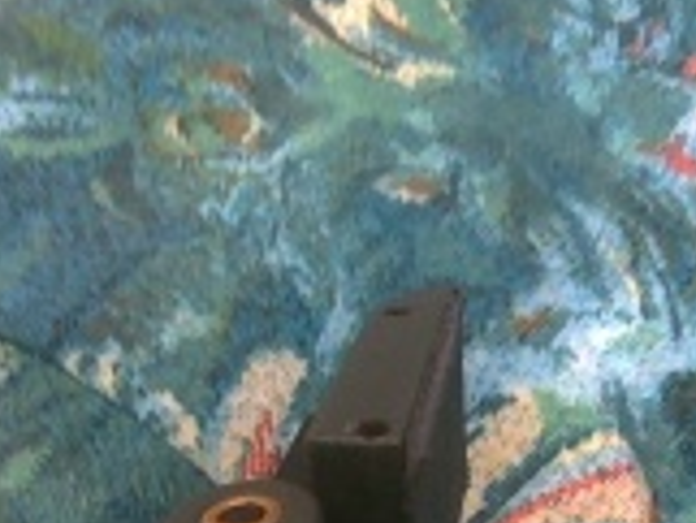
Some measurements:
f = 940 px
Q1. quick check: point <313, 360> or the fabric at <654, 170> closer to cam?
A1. point <313, 360>

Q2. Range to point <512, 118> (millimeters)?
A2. 160mm

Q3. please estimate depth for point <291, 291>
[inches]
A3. 5.5in

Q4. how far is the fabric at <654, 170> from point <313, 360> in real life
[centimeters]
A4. 6.8cm

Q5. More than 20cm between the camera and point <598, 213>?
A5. nope

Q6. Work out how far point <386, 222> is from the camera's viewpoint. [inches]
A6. 5.8in

